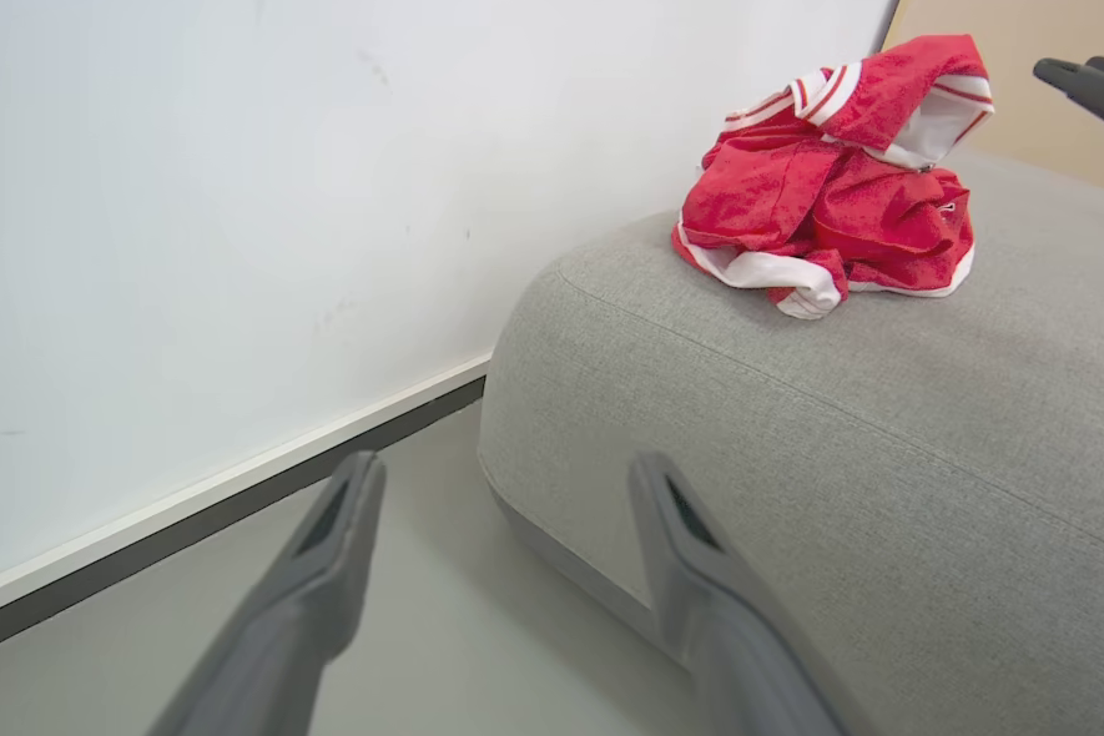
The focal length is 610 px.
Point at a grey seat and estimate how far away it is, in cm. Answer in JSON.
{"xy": [878, 470], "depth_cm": 35.2}
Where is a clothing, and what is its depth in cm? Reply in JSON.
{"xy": [828, 184], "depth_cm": 40.8}
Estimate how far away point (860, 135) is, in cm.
39.2
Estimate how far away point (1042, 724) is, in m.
0.320
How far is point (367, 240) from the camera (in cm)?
62.1
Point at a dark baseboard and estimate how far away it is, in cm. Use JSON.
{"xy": [69, 583], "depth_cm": 55.2}
